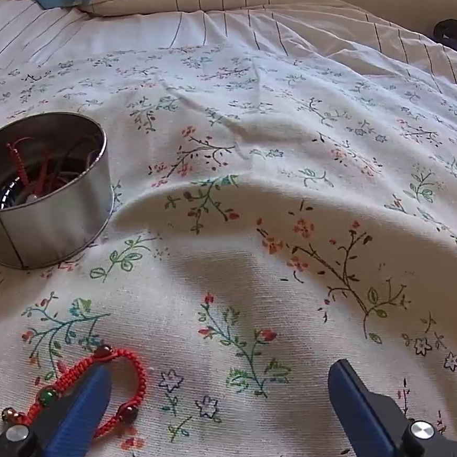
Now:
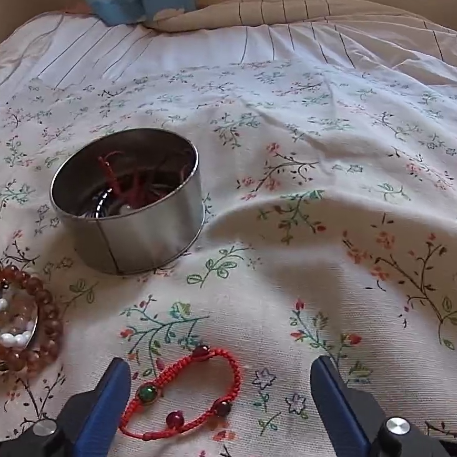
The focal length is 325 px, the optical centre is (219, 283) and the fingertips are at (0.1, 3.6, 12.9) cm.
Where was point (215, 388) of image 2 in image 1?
[119, 391]
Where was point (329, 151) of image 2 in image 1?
[248, 135]
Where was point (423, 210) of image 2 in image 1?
[347, 196]
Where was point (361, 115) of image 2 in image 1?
[286, 100]
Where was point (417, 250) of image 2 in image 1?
[339, 239]
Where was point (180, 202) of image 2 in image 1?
[84, 190]
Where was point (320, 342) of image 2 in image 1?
[231, 338]
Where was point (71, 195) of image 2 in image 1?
out of view
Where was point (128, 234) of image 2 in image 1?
[29, 226]
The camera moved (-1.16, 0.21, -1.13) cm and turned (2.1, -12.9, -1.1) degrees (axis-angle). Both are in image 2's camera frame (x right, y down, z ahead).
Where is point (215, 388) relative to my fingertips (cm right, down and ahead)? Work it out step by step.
In image 1: (119, 391)
Lens distortion: too large to triangulate
Estimated depth ≈ 13.8 cm
Right of the camera = (x − centre x) × depth / focal length = (215 − 219) × 13.8 / 325 = -0.2 cm
Down from the camera = (y − centre y) × depth / focal length = (388 − 283) × 13.8 / 325 = 4.5 cm
Offset = (right, down, depth) − fingertips = (-0.2, 4.5, 13.8) − (0.1, 3.6, 12.9) = (-0.3, 0.9, 0.9) cm
Would the fingertips close on that exact spot? maybe
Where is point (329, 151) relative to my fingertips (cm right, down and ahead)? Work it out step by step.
In image 1: (248, 135)
Lens distortion: too large to triangulate
Estimated depth ≈ 20.8 cm
Right of the camera ≈ 7.8 cm
Down from the camera ≈ -9.4 cm
Offset = (right, down, depth) − fingertips = (7.8, -9.4, 20.8) − (0.1, 3.6, 12.9) = (7.7, -13.0, 7.9) cm
Would the fingertips close on that exact spot? no
